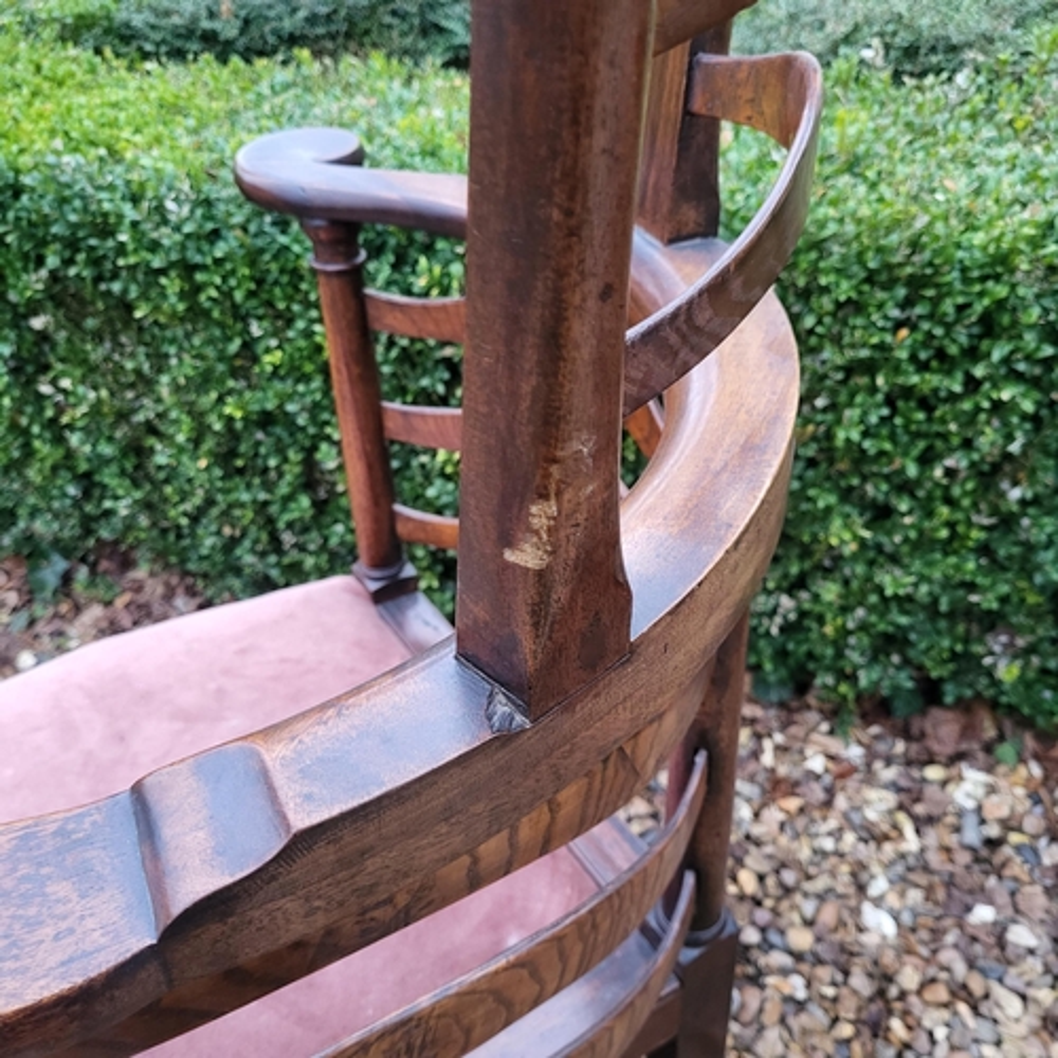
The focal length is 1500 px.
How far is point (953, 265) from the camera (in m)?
1.357
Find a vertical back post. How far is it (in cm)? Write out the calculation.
Position in the image: (680, 149)
Edge pixels: (673, 242), (686, 41)
Size in pixels = sqrt((686 - 673)^2 + (242 - 41)^2) = 201 px
Physical size: about 12.0 cm
Distance from the camera = focal length * physical size / size in pixels = 1500 * 12.0 / 201 = 89.6 cm
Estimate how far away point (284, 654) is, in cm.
107.5
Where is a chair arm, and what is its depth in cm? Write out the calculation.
Position in the image: (345, 183)
Edge pixels: (235, 157), (464, 210)
Size in pixels = sqrt((464 - 235)^2 + (210 - 157)^2) = 235 px
Physical size: about 16.1 cm
Distance from the camera = focal length * physical size / size in pixels = 1500 * 16.1 / 235 = 102.8 cm
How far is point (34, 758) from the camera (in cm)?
98.3
